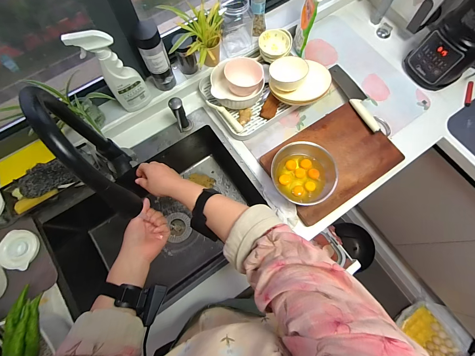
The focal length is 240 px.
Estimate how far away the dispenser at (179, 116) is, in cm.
69.2
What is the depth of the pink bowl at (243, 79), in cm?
73.2
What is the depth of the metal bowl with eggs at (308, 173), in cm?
64.4
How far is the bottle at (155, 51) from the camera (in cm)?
66.1
